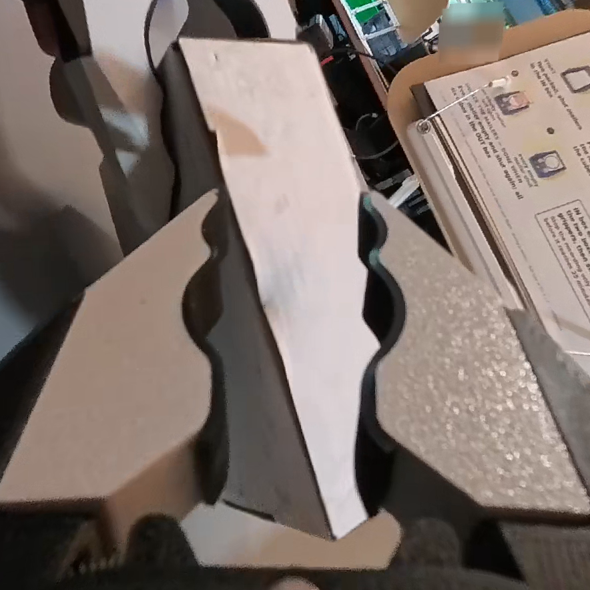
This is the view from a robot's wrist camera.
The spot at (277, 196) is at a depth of 0.163 meters.
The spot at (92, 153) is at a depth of 0.271 meters.
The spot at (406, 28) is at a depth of 2.079 meters.
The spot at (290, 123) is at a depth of 0.171 meters.
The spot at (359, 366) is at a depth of 0.167 meters.
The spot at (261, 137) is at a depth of 0.163 meters.
